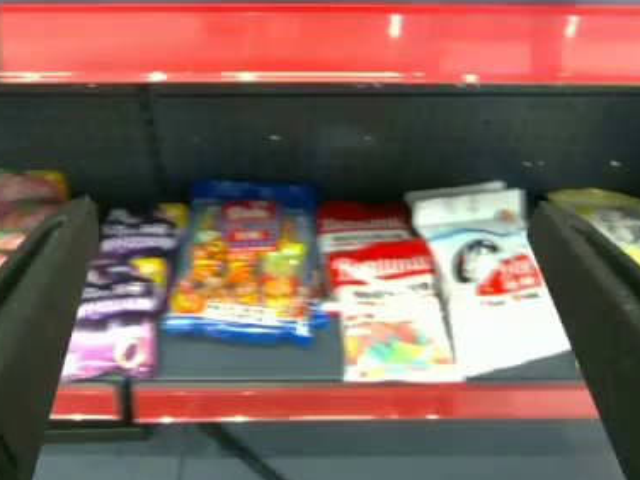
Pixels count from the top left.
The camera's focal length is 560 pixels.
From the viewpoint of this photo, the surface at column 528, row 150 is 77.2 centimeters away.
Along the camera's viewing axis, the surface at column 188, row 424 is 95.7 centimeters out.
The camera's distance to the dark perforated back wall at column 293, row 143 comes out to 73.0 centimeters.
Looking through the camera, the surface at column 322, row 48 is about 29.9 centimeters away.
The z-distance from the camera to the glossy red edge strip at column 276, row 40 is 29.5 centimeters.
